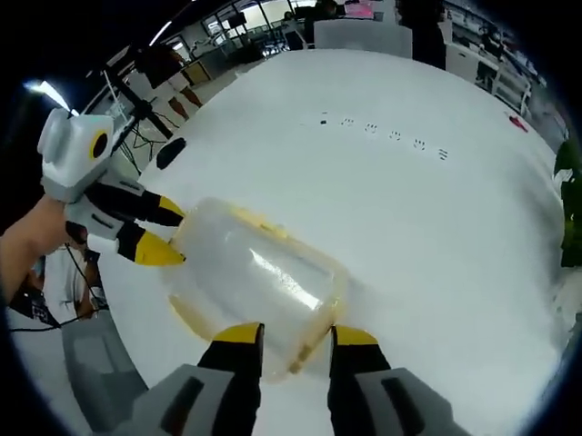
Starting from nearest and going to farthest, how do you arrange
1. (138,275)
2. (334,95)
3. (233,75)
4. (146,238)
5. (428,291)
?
1. (146,238)
2. (428,291)
3. (138,275)
4. (334,95)
5. (233,75)

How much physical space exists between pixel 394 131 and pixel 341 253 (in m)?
0.233

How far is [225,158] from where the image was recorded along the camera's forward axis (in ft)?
1.089

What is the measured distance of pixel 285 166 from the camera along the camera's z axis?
28.0 centimetres

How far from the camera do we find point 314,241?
222 mm

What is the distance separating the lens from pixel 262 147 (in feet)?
1.030

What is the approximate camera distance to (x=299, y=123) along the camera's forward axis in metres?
0.318

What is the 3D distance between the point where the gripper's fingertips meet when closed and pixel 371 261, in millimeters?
104

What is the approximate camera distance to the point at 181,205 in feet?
1.033

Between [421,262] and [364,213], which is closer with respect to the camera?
[421,262]

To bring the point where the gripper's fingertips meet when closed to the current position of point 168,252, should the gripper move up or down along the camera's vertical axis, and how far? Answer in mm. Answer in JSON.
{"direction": "up", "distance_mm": 36}

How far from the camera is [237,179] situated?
29.7 centimetres

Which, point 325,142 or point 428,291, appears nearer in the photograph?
point 428,291

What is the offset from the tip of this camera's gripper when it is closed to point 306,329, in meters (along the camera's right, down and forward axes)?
(0.002, 0.041, 0.044)

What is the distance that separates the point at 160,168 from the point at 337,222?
0.474 m

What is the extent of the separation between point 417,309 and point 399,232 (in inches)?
3.56

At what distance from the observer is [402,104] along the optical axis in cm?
28.2

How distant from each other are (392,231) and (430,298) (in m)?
0.091

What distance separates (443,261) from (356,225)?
0.117m

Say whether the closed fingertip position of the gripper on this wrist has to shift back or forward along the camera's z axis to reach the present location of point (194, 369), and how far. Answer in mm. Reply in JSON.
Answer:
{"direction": "back", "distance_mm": 76}

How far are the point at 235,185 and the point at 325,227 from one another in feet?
0.529

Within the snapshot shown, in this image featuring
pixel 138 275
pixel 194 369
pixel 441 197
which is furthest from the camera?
pixel 138 275

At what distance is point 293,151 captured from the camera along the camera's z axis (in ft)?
0.952

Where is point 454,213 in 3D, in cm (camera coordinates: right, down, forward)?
(21.2, -2.3, 18.4)

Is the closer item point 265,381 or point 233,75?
point 265,381

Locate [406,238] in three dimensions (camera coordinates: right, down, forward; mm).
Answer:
(132, 8, 193)

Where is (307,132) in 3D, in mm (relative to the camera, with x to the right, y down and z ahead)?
(27, -174, 302)
